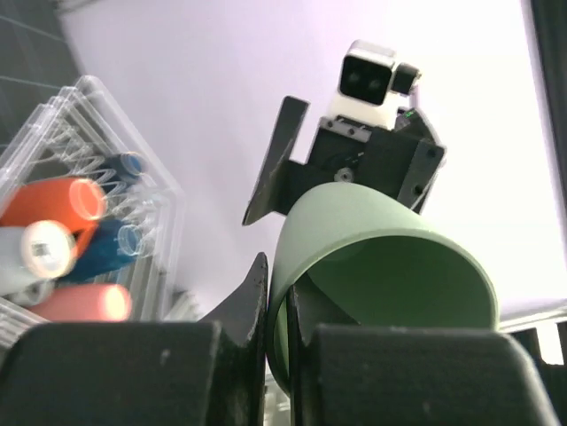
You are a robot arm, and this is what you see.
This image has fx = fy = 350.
Input: The surface at (57,300) closer than 20 centimeters to the lens?
(A) No
(B) Yes
Output: A
Input: At what distance from the camera does the surface at (215,294) appear?
(A) 48.8 centimeters
(B) 320.7 centimeters
(C) 171.2 centimeters
(D) 91.4 centimeters
Output: D
Input: what's the real distance the surface at (197,65) to the surface at (497,120)
(A) 67.2 centimeters
(B) 34.8 centimeters
Output: A
